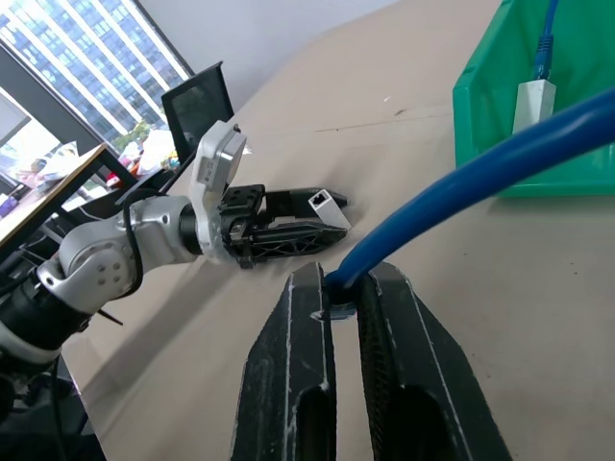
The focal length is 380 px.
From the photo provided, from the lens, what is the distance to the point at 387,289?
7.7 cm

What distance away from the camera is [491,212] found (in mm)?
230

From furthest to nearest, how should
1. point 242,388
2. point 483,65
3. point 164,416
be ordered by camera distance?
point 164,416, point 483,65, point 242,388

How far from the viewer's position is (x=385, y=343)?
0.07 meters

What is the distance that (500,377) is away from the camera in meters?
0.16

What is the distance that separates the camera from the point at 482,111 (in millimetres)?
212

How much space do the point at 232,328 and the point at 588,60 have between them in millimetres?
319

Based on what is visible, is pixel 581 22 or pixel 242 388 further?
pixel 581 22

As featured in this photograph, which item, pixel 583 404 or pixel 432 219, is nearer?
pixel 432 219

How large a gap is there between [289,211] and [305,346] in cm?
27.1

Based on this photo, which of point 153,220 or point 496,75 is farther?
point 153,220

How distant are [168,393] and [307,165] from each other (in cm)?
26.0

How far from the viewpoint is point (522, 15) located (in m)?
0.24

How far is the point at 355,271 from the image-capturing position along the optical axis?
78mm

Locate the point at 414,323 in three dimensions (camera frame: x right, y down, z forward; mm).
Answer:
(20, 17, 68)

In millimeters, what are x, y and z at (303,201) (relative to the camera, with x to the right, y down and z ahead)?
(0, -24, 320)

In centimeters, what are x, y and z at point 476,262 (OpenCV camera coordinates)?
(9.7, 1.8, 21.1)

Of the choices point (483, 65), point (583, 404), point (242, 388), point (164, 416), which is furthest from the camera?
point (164, 416)

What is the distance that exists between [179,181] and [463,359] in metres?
0.66

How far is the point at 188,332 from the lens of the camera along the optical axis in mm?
324

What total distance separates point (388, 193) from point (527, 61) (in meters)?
0.13

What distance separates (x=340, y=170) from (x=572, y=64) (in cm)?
19.5

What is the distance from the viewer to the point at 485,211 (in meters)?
0.23
